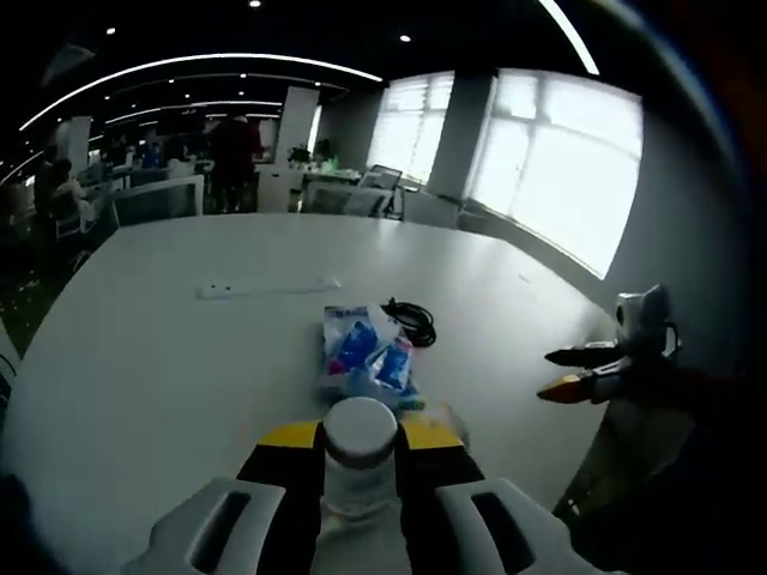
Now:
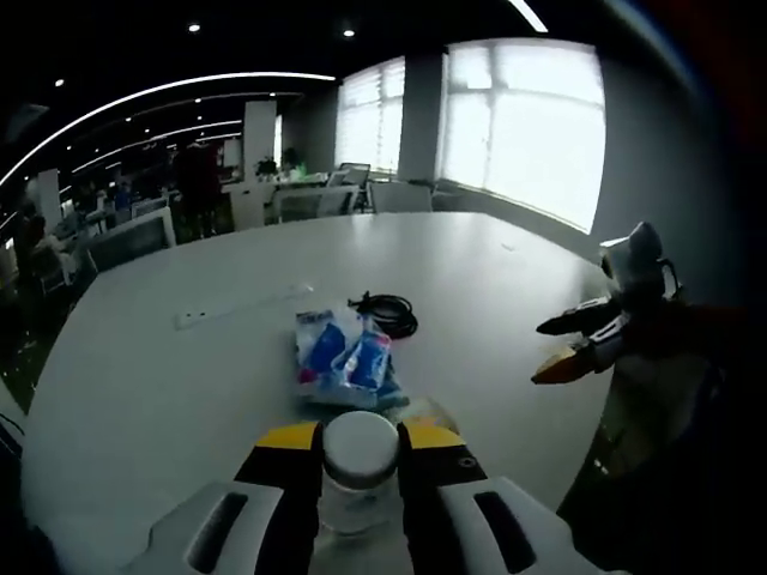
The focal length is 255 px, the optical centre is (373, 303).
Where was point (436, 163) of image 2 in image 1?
[467, 182]
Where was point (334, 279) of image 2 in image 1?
[362, 279]
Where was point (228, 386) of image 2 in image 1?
[249, 363]
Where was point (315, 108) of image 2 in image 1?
[357, 105]
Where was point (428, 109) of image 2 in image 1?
[468, 128]
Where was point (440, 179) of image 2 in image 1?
[468, 198]
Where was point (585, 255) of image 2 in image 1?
[595, 300]
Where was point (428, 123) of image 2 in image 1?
[465, 142]
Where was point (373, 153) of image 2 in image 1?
[406, 161]
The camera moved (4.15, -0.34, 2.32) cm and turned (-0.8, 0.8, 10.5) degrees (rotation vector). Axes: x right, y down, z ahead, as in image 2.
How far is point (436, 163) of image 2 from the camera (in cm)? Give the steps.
Same point in image 1: (467, 182)
Lens distortion: too large to triangulate
Depth ~ 250.6 cm
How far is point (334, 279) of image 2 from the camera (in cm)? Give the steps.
Same point in image 1: (362, 279)
Lens distortion: small
Corrected for the turn = (362, 279) rotated by (0.8, -0.8, -10.5) degrees = (354, 278)
Disparity in x = 354 - 334 = 20 px
Pixels from centre = 354 - 373 = -19 px
Depth = (focal length * move right - pixels from centre * move ahead) / disparity = (255 * 4.15 - (-19) * 2.32) / 20 = (1058.25 - (-44.08)) / 20 = 1102.33 / 20 = 55.1 cm
